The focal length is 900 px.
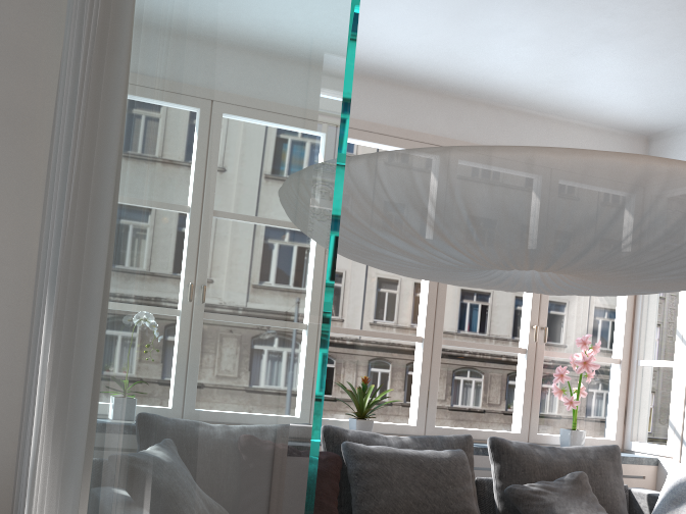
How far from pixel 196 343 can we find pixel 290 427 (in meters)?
0.45

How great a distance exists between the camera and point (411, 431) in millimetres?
4995

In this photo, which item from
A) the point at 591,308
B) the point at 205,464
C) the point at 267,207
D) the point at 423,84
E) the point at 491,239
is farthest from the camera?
the point at 591,308

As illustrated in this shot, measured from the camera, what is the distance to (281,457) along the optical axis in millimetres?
858

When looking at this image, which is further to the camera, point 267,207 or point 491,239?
point 491,239

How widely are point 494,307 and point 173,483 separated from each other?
53.4 m

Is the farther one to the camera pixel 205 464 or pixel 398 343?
pixel 398 343

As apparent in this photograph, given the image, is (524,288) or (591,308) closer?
(524,288)

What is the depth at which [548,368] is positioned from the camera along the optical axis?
52.6 meters

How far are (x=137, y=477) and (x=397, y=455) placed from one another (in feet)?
8.81

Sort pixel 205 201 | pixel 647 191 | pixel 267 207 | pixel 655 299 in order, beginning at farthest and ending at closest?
pixel 655 299, pixel 647 191, pixel 205 201, pixel 267 207

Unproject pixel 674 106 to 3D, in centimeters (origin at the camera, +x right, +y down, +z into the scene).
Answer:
(185, -83, 516)

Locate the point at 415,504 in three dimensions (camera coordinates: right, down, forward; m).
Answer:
(0.33, 1.12, 4.02)

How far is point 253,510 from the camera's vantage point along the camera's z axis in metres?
0.92

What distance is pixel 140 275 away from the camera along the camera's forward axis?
181 centimetres

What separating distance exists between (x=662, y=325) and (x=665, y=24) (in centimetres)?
5514

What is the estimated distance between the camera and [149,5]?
6.94ft

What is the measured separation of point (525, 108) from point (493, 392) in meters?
48.8

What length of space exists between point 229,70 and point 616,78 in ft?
12.9

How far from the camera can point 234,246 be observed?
3.71ft

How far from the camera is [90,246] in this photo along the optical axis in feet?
5.92

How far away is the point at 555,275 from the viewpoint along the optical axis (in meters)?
2.69

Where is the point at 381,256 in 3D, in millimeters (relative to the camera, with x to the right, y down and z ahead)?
(106, 0, 2518)
